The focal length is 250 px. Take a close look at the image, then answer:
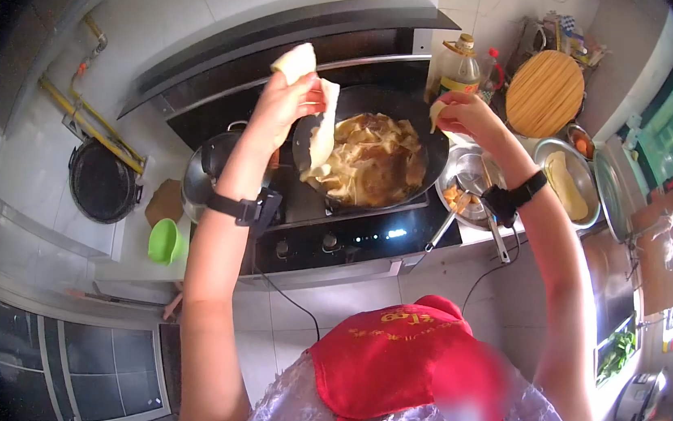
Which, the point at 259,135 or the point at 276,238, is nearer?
the point at 259,135

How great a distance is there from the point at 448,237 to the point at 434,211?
9.6cm

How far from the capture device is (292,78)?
0.32 metres

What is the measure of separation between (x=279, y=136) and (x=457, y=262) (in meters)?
1.28

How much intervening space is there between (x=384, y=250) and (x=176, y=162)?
871mm

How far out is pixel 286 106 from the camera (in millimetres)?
292

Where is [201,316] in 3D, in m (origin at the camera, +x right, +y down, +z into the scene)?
(-0.157, 0.121, 0.240)

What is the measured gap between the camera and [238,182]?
0.954 ft

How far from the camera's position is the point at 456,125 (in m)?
0.36

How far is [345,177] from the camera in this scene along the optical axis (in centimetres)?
66.7

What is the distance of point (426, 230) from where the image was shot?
2.299 feet

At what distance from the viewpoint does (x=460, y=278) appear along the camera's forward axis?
1.27 metres

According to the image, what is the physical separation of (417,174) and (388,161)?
8.7 centimetres

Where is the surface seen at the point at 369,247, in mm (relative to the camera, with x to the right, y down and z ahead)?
(93, 105, 703)

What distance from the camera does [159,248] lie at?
27.57 inches

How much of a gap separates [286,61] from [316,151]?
15.1 cm

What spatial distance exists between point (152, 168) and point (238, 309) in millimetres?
1059

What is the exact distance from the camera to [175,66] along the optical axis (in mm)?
454

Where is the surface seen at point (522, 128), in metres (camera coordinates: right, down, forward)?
(0.670, -0.300, 0.685)
